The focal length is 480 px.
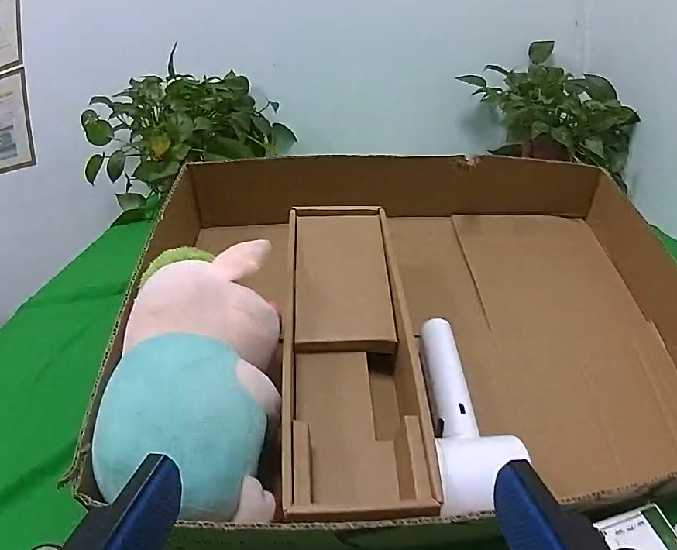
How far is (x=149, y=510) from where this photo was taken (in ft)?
0.291

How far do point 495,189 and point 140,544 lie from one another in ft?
1.587

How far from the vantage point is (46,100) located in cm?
119.3

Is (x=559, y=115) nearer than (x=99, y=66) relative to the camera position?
Yes

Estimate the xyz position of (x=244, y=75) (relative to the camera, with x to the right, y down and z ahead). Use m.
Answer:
(-0.254, -0.552, 1.213)

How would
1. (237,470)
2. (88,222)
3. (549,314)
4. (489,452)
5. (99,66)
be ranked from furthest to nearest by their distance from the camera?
(88,222) > (99,66) > (549,314) > (489,452) > (237,470)

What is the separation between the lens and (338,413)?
29.1 cm

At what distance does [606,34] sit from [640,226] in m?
0.951

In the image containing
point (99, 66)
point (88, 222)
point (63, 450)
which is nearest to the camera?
point (63, 450)

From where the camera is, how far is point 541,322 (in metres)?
0.390

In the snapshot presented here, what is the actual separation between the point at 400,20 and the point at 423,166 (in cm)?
90.2

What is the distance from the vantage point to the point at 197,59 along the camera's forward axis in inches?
46.76

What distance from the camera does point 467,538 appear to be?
9.41 inches

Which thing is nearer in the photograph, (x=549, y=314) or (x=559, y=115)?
(x=549, y=314)

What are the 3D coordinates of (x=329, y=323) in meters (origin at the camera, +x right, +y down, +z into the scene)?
(-0.006, 0.034, 0.333)

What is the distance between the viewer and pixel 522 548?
8.7 centimetres

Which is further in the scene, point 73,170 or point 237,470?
point 73,170

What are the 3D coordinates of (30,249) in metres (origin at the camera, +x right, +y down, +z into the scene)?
(-1.029, -0.113, 1.363)

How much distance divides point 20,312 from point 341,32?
1.029 meters

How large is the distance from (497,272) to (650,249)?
6.20 inches

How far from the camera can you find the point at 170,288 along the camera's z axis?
0.912ft

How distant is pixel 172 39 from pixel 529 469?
137.4 cm

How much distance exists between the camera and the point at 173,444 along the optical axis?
0.205 meters
